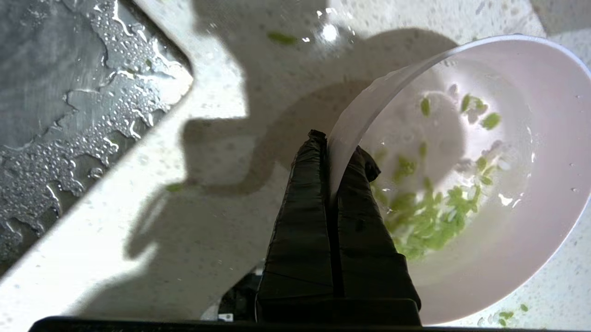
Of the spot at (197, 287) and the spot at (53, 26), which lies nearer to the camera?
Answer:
The spot at (53, 26).
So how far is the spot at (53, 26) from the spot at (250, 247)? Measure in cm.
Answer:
16.8 centimeters.
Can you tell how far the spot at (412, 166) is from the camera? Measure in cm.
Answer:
18.6 centimeters.
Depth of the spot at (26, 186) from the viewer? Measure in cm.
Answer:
17.1 centimeters.
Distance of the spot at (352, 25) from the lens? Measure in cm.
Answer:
18.3 centimeters.
